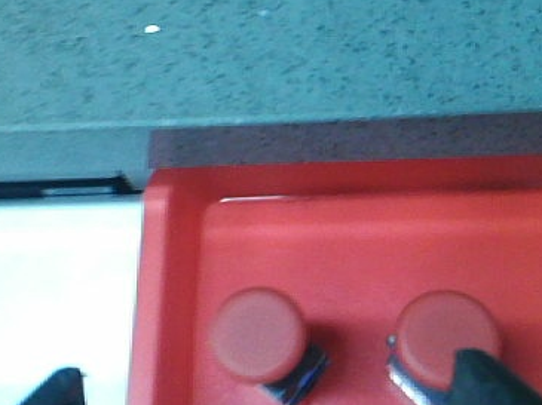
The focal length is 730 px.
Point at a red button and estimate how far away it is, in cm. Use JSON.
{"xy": [257, 333], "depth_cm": 27.7}
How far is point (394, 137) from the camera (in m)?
0.300
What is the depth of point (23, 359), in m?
0.368
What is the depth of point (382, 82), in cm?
29.1
